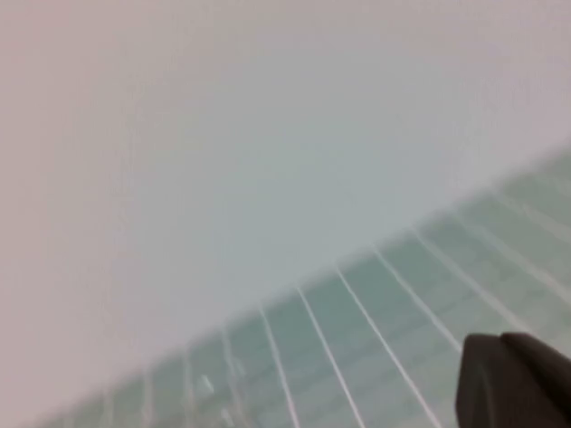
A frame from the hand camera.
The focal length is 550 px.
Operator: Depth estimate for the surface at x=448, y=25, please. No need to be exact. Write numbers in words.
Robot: fifty-three centimetres
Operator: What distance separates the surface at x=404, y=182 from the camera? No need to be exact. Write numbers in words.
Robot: fifty-nine centimetres
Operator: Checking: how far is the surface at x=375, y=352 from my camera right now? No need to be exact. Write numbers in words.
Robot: forty-eight centimetres
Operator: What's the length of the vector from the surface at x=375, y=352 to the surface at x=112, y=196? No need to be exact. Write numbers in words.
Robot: twenty-eight centimetres
